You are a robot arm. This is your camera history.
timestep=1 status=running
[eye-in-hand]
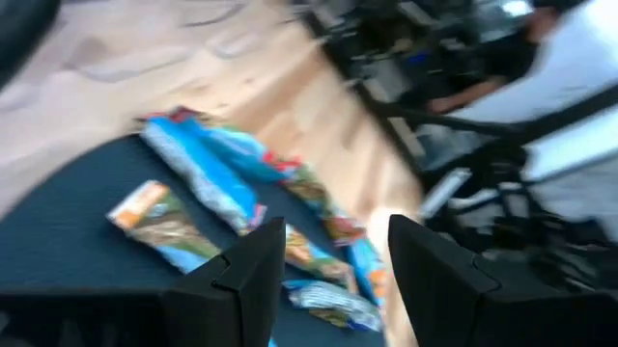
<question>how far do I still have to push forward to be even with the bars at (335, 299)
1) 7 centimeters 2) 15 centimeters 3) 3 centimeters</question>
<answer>2</answer>
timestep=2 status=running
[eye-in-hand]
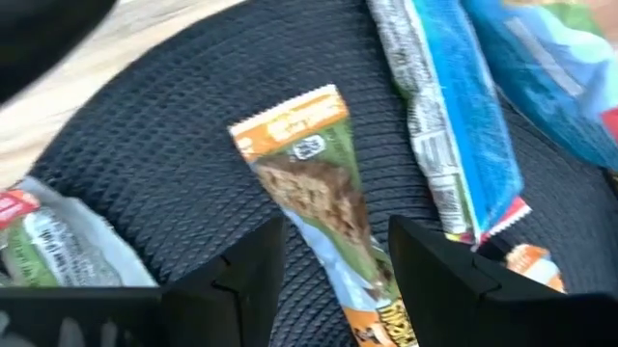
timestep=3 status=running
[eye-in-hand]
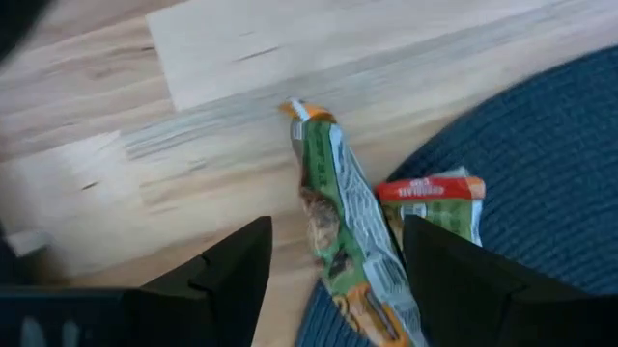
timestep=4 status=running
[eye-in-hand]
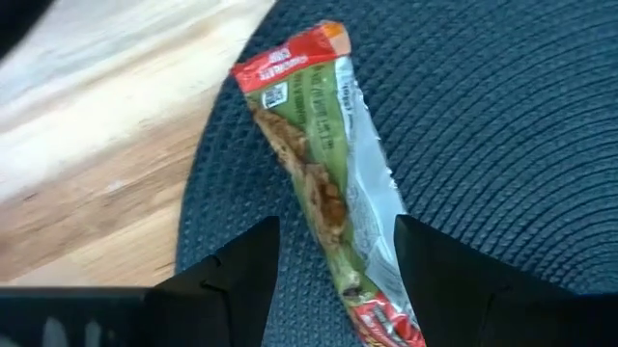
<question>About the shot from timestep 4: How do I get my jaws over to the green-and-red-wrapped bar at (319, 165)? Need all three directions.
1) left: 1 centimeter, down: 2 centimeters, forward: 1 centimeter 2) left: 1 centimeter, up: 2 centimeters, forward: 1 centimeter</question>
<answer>2</answer>
